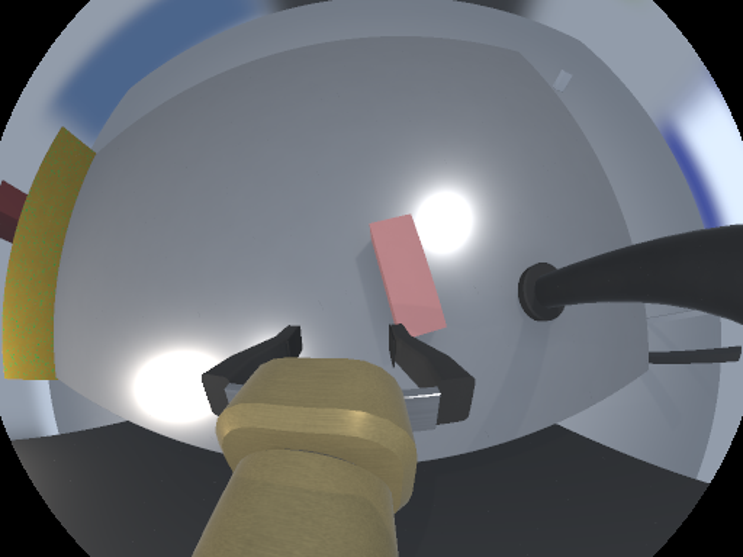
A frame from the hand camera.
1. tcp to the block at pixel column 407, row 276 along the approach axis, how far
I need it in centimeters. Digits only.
11.3
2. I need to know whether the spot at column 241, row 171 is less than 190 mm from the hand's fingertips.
No
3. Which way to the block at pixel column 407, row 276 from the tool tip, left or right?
right
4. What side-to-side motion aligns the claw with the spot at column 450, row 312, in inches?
right: 5.2
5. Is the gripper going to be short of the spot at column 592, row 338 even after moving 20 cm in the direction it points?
No
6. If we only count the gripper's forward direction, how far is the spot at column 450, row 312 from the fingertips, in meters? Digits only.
0.145
